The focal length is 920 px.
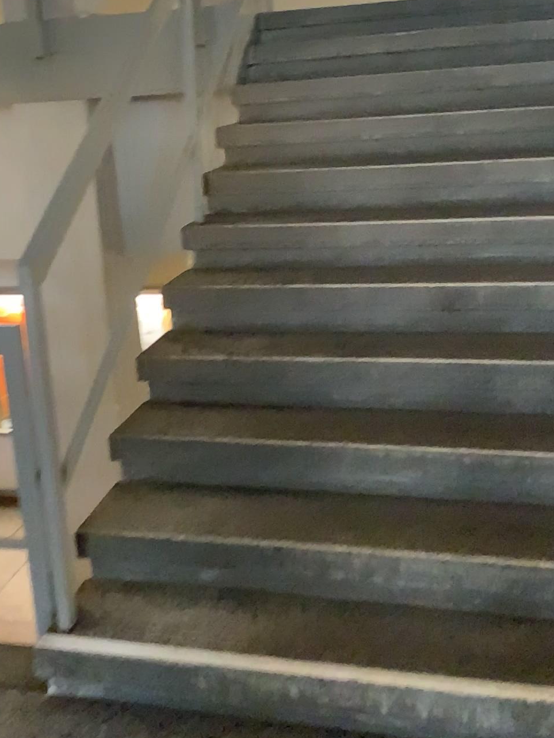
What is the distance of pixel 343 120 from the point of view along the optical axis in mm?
3736

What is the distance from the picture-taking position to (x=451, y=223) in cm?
329

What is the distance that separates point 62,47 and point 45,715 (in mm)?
3123

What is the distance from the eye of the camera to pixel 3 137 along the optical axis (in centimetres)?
461

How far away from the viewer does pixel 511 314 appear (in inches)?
114

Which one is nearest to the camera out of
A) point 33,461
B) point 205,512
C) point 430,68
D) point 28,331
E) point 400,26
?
point 28,331

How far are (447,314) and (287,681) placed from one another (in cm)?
128

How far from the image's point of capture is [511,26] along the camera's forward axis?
3.95 m

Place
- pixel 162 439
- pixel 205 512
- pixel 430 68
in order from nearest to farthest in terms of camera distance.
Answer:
pixel 205 512 → pixel 162 439 → pixel 430 68

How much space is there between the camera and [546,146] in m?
3.47

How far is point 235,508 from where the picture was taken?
101 inches

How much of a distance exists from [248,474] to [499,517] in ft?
2.29

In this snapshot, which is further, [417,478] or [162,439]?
[162,439]

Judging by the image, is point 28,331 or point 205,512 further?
point 205,512

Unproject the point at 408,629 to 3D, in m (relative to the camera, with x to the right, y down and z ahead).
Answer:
(0.32, 0.63, 2.29)

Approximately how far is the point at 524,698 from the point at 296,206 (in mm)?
2023

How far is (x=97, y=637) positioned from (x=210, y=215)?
1.82 meters

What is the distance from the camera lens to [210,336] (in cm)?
307

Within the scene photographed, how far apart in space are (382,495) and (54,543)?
0.89 m

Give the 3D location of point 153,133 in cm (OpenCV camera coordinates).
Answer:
(-59, -113, 431)

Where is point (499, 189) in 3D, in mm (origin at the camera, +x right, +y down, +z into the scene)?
(816, -661, 3392)

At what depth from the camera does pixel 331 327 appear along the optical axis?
2.97m

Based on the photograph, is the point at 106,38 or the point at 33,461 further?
the point at 106,38
